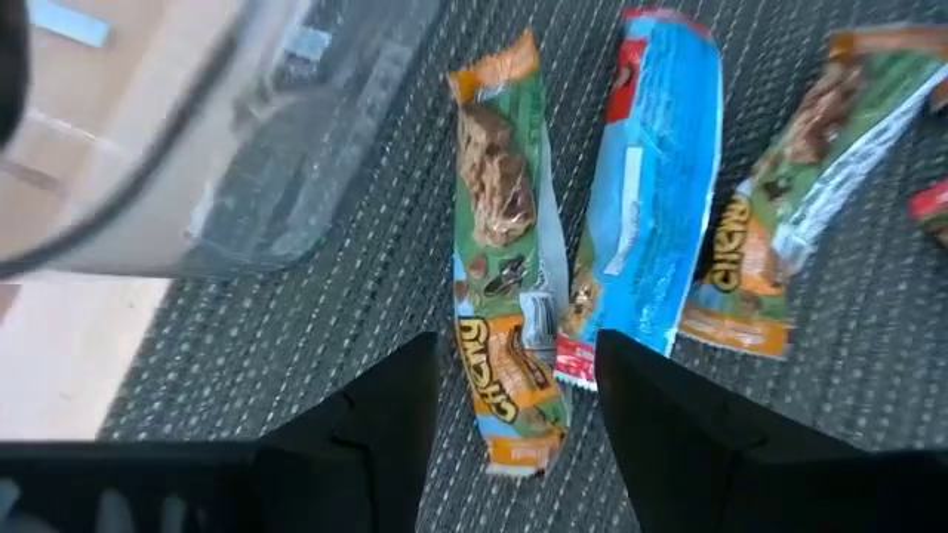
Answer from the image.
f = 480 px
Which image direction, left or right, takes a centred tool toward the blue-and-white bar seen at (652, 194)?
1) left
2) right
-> 2
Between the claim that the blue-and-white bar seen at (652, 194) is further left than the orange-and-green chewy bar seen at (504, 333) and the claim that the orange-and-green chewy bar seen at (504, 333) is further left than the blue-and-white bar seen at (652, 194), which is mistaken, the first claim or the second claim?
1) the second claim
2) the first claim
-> 2
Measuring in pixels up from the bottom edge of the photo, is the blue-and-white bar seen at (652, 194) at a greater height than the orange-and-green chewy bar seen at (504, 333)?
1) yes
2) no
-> 1
